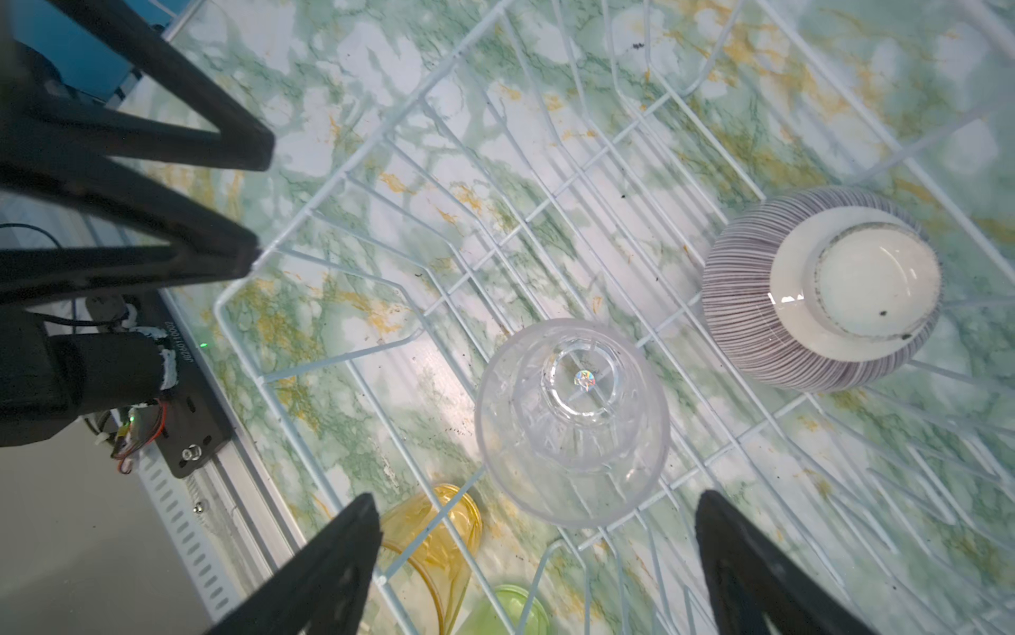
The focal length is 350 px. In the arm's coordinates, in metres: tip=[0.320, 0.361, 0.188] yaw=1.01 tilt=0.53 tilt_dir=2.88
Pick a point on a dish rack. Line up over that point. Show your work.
Dish rack: pixel (587, 175)
Going straight down, the gripper lands at: (573, 388)
Gap right in the picture ≈ 0.012 m
Gap up in the picture ≈ 0.150 m
Picture right, in the arm's axes = (cos(yaw), sin(yaw)) = (cos(1.01), sin(1.01)) = (0.532, 0.847)
Picture up, in the arm's axes = (-sin(yaw), cos(yaw)) = (-0.847, 0.532)
Move = gap right × picture right + gap up × picture up = 0.012 × (0.532, 0.847) + 0.150 × (-0.847, 0.532) = (-0.121, 0.090) m
New position = tip + move = (0.320, 0.361) + (-0.121, 0.090) = (0.199, 0.451) m
Distance to move = √((-0.121)² + 0.090²) = 0.151 m
Already lined up (within 0.02 m)? 0.151 ≥ 0.02, so no
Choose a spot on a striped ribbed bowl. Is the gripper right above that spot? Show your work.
Striped ribbed bowl: pixel (822, 338)
Going straight down, the gripper lands at: (573, 388)
Gap right in the picture ≈ 0.123 m
Gap up in the picture ≈ 0.039 m
Picture right, in the arm's axes = (cos(yaw), sin(yaw)) = (cos(1.01), sin(1.01)) = (0.532, 0.847)
Picture up, in the arm's axes = (-sin(yaw), cos(yaw)) = (-0.847, 0.532)
Move = gap right × picture right + gap up × picture up = 0.123 × (0.532, 0.847) + 0.039 × (-0.847, 0.532) = (0.032, 0.125) m
New position = tip + move = (0.320, 0.361) + (0.032, 0.125) = (0.352, 0.486) m
Distance to move = √(0.032² + 0.125²) = 0.129 m
Lined up (within 0.02 m)? 0.129 ≥ 0.02, so no
